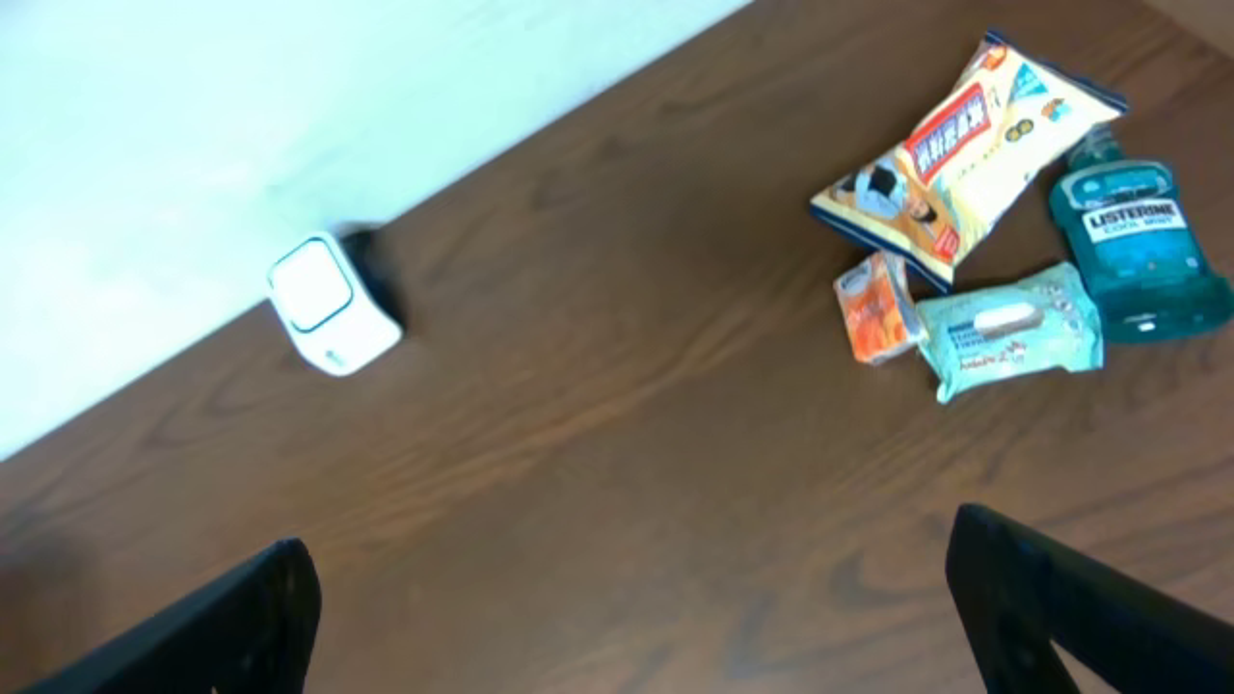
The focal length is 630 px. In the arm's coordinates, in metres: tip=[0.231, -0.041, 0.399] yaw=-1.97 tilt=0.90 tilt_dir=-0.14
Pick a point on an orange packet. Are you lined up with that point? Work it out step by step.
Orange packet: at (872, 311)
Where the gripper would land if lowered straight down: (790, 617)
Error right in the image: about 0.087 m
Error up in the image: about 0.219 m
Image right, in the arm's axes = (cos(yaw), sin(yaw)) = (cos(-1.97), sin(-1.97)) = (-0.389, -0.921)
Image up, in the arm's axes = (-sin(yaw), cos(yaw)) = (0.921, -0.389)
Move = error right * image right + error up * image up = 0.087 * (-0.389, -0.921) + 0.219 * (0.921, -0.389) = (0.168, -0.165) m
Goal = tip + move = (0.231, -0.041) + (0.168, -0.165) = (0.399, -0.206) m
Length of the move = sqrt(0.168^2 + (-0.165)^2) = 0.235 m
Lined up (within 0.02 m)? 0.235 >= 0.02, so no
